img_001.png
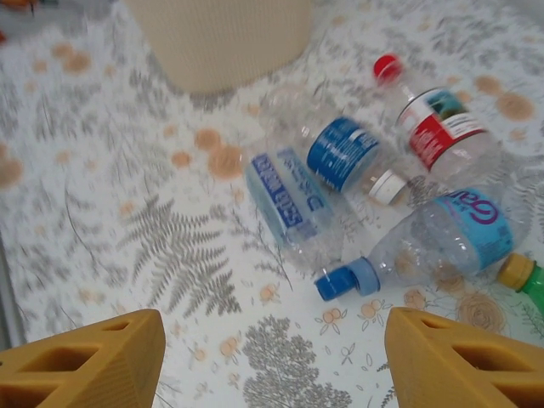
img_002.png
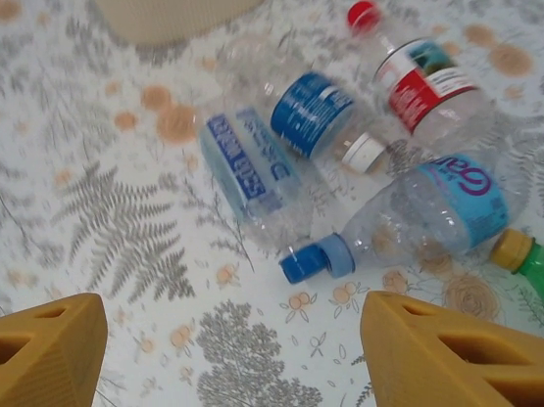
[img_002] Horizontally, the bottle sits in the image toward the right.
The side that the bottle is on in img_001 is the right.
